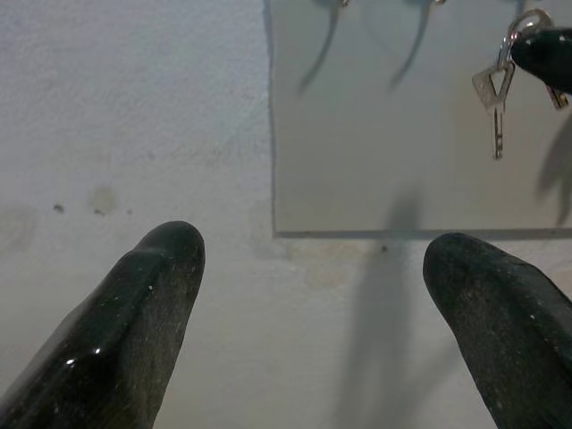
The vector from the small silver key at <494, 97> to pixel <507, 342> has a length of 24.4 cm.
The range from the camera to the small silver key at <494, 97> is 26.0 cm.
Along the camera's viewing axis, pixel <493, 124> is 26.5 cm out.
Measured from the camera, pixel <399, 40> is 25.3 cm away.
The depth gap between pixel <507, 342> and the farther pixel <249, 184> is 22.3 cm.
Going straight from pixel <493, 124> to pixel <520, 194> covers 6.0 cm.
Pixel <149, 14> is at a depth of 25.5 cm.
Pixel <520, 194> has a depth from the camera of 28.1 cm.
